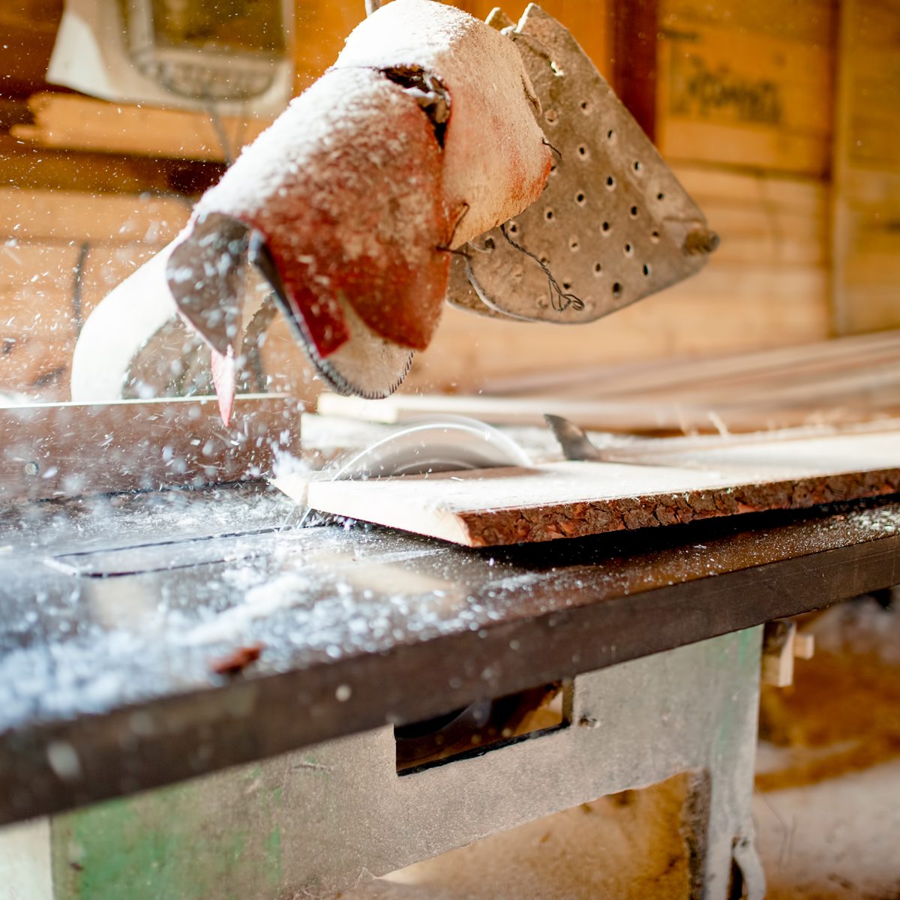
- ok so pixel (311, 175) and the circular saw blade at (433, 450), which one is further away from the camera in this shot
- The circular saw blade at (433, 450)
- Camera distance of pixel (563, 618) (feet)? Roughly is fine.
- About 4 ft
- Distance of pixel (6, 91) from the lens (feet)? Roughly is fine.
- About 6 ft
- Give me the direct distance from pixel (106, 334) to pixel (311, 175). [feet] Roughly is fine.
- About 2 ft
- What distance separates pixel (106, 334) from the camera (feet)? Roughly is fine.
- About 6 ft
